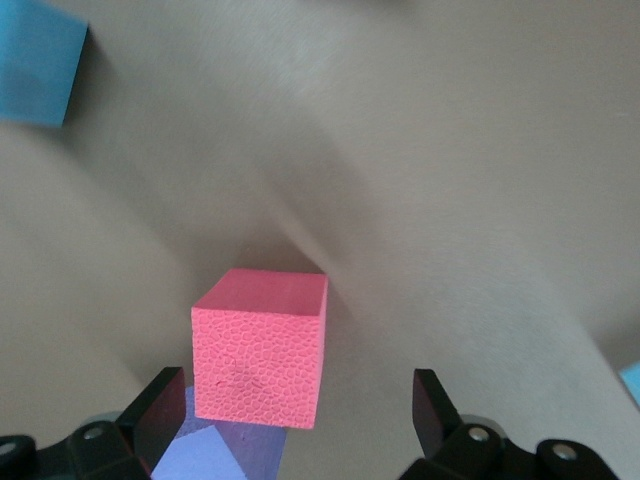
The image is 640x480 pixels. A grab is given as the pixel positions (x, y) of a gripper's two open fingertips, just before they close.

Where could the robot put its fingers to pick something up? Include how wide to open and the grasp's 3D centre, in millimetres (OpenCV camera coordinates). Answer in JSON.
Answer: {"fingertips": [[201, 288], [331, 386]], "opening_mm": 90, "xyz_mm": [-30, 52, 213]}

